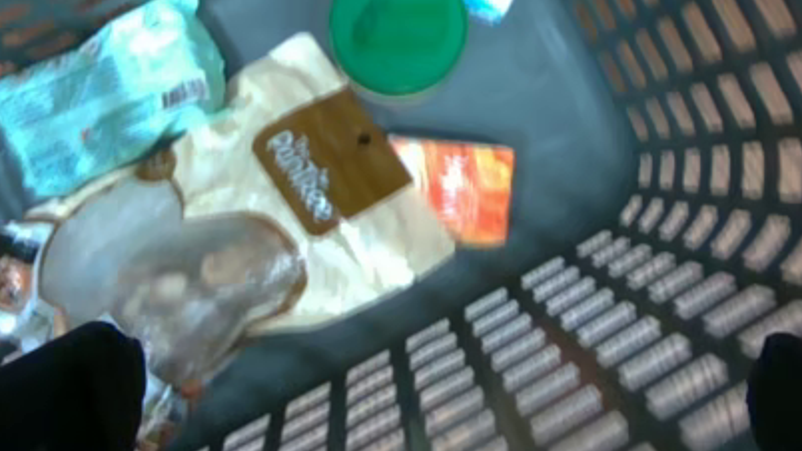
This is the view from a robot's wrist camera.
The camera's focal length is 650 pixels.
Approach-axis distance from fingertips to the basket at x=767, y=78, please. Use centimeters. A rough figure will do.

17 centimeters.

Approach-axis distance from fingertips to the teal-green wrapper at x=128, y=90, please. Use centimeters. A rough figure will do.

25 centimeters.

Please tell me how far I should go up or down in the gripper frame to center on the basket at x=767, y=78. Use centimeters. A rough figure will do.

2 centimeters down.

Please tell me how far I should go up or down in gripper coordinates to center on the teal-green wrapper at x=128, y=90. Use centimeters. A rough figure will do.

6 centimeters down.

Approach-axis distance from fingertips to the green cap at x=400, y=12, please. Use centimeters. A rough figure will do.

23 centimeters.

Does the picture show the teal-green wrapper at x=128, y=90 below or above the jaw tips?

Above.

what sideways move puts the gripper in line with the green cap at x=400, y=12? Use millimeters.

19 millimeters left.

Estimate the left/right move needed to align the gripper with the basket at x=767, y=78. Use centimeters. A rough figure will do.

13 centimeters right.

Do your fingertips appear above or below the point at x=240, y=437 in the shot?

Above.

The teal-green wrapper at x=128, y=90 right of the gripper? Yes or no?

No.

